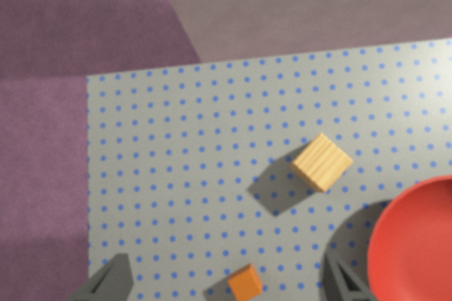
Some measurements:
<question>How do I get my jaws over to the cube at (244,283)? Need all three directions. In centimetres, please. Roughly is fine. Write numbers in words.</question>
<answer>zero centimetres right / ten centimetres down / nine centimetres forward</answer>
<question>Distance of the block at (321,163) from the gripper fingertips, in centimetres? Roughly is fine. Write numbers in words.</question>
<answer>fourteen centimetres</answer>
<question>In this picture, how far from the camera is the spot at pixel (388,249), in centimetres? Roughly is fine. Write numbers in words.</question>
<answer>twenty-five centimetres</answer>
